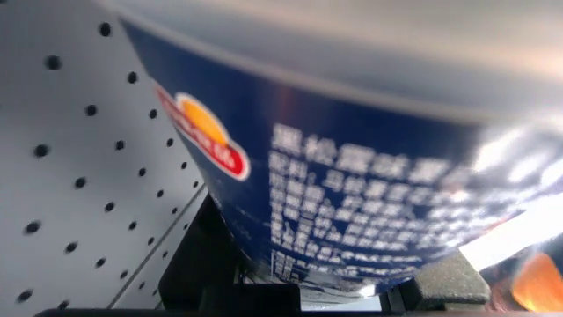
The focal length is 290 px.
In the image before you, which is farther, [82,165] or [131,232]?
[131,232]

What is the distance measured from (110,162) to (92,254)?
0.05 m

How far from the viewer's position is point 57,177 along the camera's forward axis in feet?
0.37

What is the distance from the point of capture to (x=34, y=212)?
0.11 metres

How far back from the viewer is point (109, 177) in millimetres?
134

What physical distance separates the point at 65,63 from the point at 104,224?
0.08 m

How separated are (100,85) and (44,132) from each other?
1.04 inches

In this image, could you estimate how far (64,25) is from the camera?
96 mm

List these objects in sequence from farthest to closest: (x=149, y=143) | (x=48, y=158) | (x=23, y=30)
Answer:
(x=149, y=143)
(x=48, y=158)
(x=23, y=30)

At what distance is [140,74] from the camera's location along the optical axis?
128 mm

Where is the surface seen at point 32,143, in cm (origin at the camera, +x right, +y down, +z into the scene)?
(-8.8, -0.6, 10.0)

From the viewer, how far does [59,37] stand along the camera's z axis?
0.10 meters

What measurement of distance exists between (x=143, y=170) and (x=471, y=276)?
0.15 m

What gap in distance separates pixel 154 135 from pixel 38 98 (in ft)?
0.18

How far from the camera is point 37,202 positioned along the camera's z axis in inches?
4.30

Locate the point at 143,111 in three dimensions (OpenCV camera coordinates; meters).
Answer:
(-0.066, -0.024, 0.137)

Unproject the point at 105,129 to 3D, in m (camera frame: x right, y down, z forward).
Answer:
(-0.076, -0.013, 0.123)

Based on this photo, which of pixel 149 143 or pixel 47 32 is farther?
pixel 149 143

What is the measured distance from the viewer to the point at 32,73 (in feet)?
0.30

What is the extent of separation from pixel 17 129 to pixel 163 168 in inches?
2.85

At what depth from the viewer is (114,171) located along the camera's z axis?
0.442ft

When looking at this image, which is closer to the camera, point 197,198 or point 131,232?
point 131,232

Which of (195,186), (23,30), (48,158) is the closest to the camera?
(23,30)
